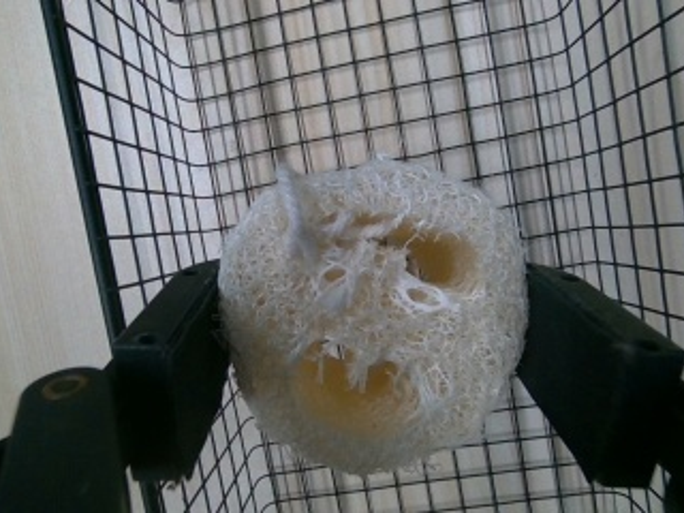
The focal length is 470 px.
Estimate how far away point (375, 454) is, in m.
0.075
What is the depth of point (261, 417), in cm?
7.7
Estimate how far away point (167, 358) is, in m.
0.066
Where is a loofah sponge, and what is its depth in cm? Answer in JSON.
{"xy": [375, 306], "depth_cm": 7.2}
